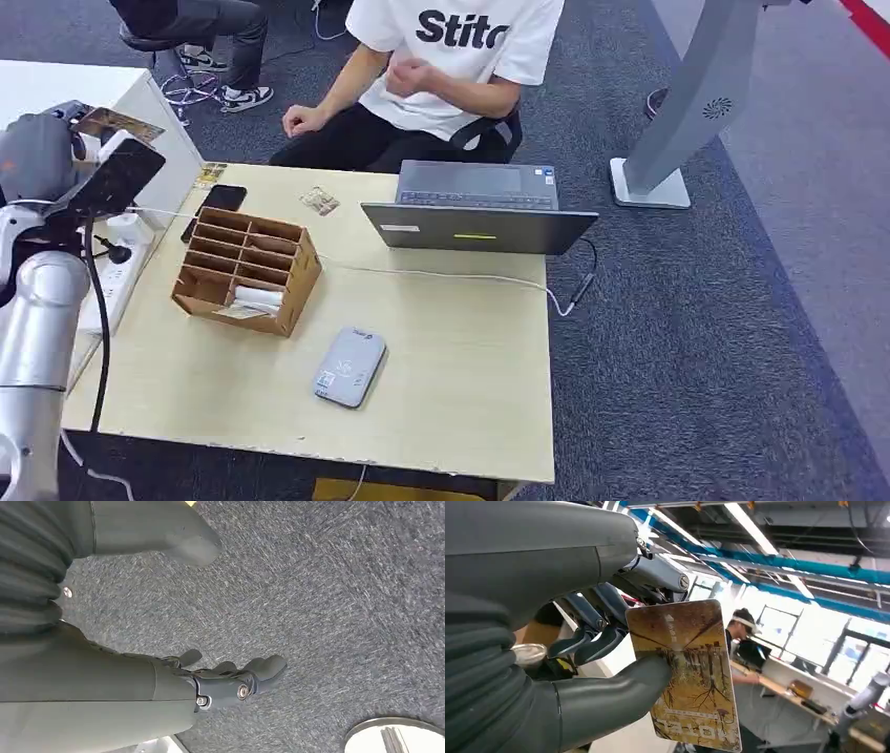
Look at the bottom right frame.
In this picture, how far from the camera is the surface at (x=755, y=671) in metres?
about 2.81m
From where this photo was taken, how far away is the surface at (x=844, y=722) in metres?
about 1.52m
Estimate the camera's range to the surface at (x=525, y=631). Measure in metres.
about 0.90m
For the log: distance between the surface at (x=525, y=631) and the surface at (x=844, y=722) in metres?
about 1.97m
